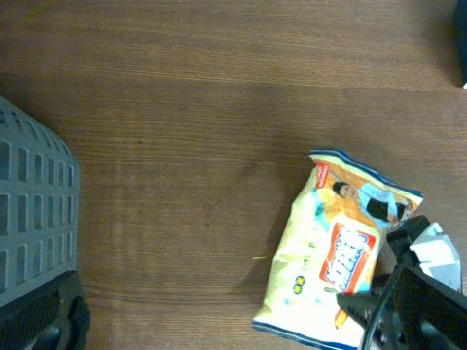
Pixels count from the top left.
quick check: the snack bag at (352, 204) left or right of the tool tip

Right.

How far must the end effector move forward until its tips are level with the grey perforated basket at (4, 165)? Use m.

0.113 metres.

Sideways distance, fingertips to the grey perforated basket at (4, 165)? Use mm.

Left: 154 millimetres.

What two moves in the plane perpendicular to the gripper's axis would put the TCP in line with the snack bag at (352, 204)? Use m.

Right: 0.118 metres and down: 0.105 metres.

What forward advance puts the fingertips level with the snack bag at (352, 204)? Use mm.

221 millimetres.

